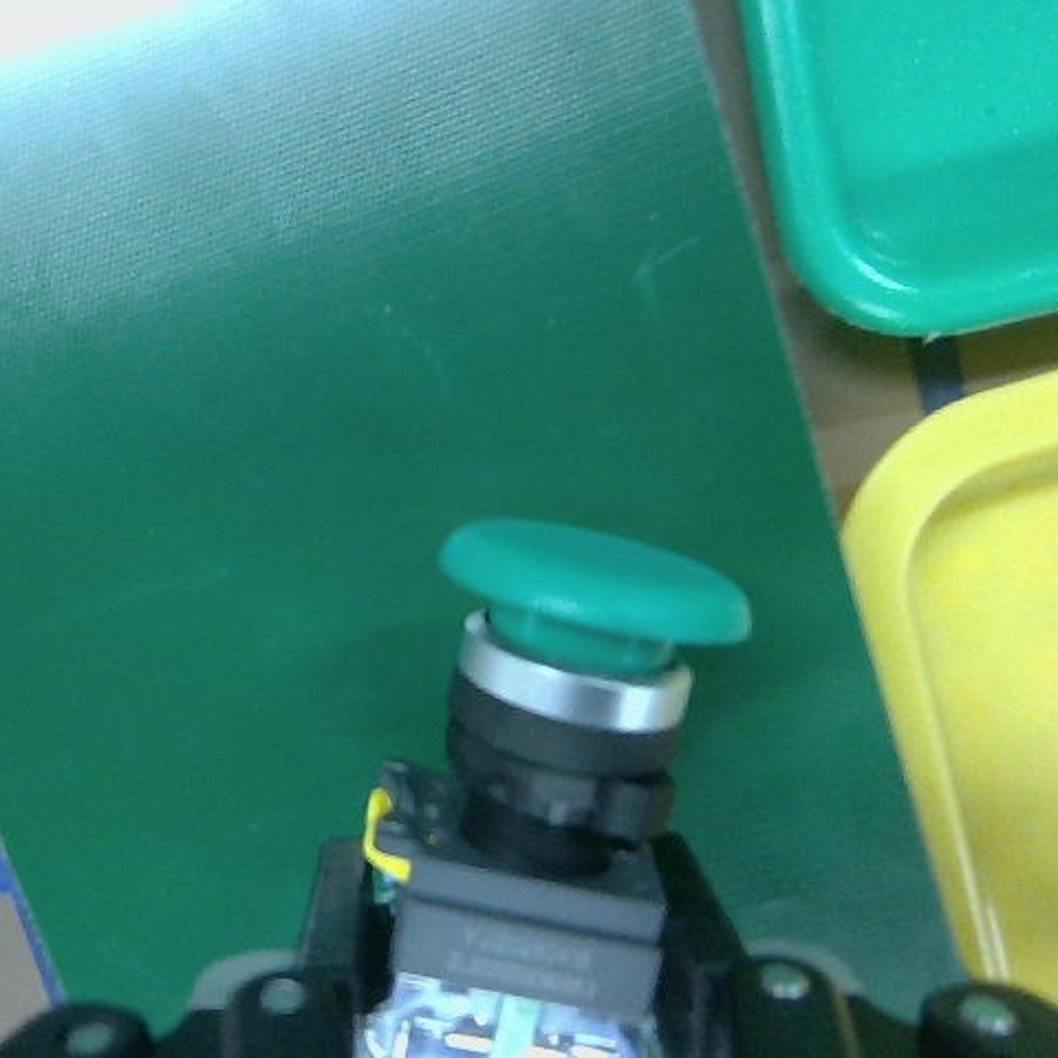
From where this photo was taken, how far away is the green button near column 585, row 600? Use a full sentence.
From where the picture was taken, the green button near column 585, row 600 is about 12.9 cm away.

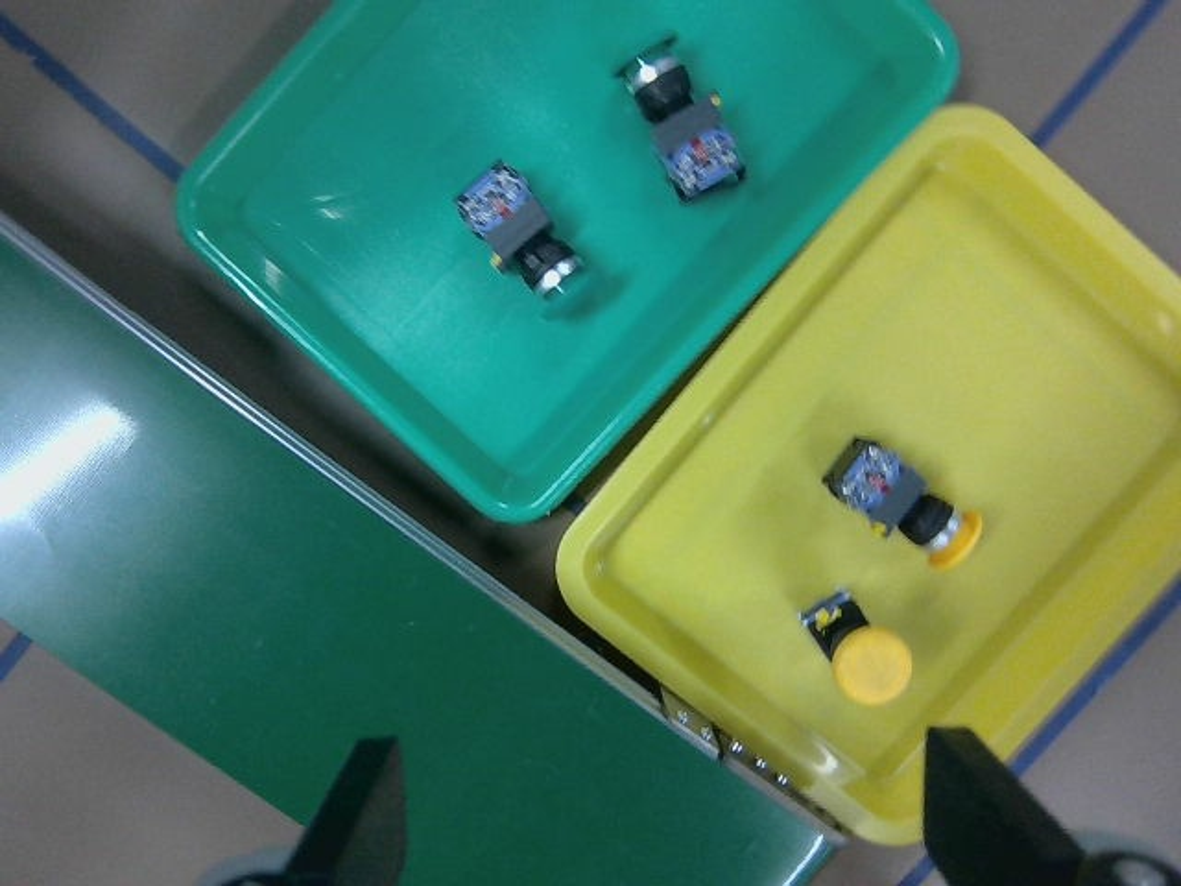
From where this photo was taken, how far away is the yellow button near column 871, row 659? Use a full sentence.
From where the picture was taken, the yellow button near column 871, row 659 is about 40.7 cm away.

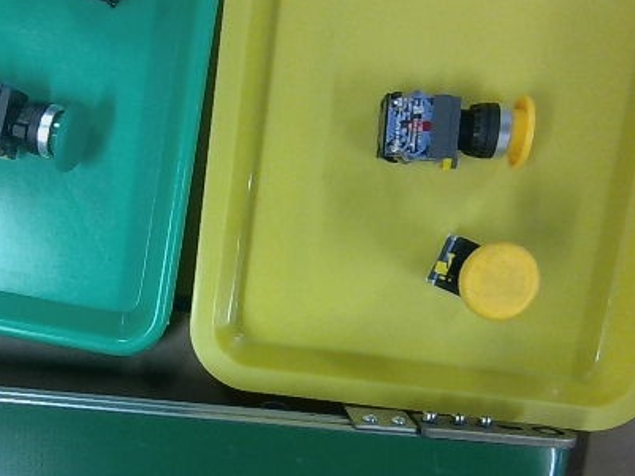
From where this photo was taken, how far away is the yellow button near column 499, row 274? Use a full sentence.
From where the picture was taken, the yellow button near column 499, row 274 is about 35.5 cm away.

